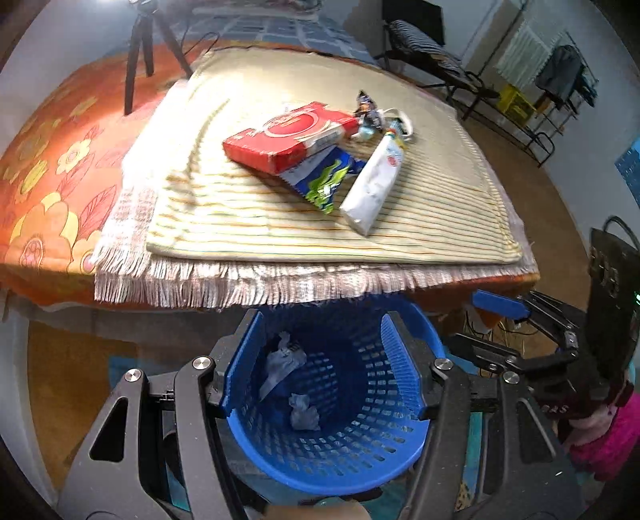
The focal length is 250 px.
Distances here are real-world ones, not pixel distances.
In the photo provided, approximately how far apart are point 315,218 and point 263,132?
10.0 cm

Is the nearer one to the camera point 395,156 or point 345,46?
point 395,156

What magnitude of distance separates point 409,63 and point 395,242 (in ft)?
3.870

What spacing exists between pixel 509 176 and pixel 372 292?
5.708 ft

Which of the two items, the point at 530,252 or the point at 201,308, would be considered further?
the point at 530,252

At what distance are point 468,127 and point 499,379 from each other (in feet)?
6.355

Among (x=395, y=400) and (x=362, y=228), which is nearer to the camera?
(x=362, y=228)

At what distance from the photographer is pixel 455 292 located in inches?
10.83

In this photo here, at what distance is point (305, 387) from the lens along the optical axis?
41.1 cm

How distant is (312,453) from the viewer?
25.4 centimetres

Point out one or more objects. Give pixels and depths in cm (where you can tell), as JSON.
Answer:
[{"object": "striped cloth", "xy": [248, 223], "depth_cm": 20.0}, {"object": "orange flowered cover", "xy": [52, 168]}, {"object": "rack", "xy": [543, 141]}, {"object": "white tube", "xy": [376, 184], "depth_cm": 23.8}, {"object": "blue mesh basket", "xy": [352, 424]}, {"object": "blue-green wrapper", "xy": [322, 182], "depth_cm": 22.4}]

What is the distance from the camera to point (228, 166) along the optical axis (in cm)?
21.7

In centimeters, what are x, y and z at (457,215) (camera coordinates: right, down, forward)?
(18.5, -5.1, 29.7)

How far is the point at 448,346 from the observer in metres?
0.142

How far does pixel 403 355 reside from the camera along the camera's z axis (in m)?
0.088

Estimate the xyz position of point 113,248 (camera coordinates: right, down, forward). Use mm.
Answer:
(-177, -4, 156)

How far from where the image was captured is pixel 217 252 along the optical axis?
0.179 m

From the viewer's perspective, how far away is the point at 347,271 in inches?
8.29
